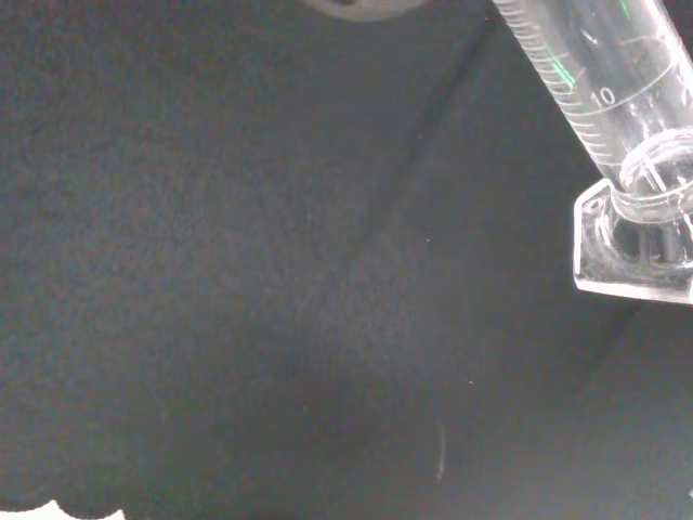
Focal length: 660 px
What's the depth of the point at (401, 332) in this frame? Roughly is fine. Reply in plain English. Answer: The camera is 15 inches from the point at (401, 332).
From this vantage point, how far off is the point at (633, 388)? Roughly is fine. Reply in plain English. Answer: The depth is 20 inches.
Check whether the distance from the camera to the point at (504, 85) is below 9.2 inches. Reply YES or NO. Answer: NO
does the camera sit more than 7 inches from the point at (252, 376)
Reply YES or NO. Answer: YES
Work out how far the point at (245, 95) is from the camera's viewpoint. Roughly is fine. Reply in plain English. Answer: Roughly 12 inches.
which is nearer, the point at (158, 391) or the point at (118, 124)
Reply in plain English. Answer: The point at (118, 124) is nearer.
